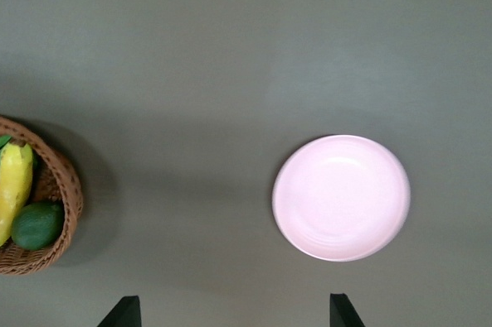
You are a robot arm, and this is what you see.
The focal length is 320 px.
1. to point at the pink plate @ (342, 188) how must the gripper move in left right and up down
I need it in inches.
Move the gripper 5.7 in to the right and 0.6 in up.
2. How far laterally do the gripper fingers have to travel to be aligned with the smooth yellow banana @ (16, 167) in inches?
It comes to 12.4 in to the left.
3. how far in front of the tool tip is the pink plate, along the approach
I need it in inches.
Around 13.0 in forward.
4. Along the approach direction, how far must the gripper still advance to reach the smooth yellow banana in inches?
The smooth yellow banana is 11.0 in ahead.
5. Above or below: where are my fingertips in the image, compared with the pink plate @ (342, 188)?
In the image, the fingertips are below the pink plate @ (342, 188).
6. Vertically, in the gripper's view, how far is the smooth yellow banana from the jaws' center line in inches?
Estimate: 2.0 in up.
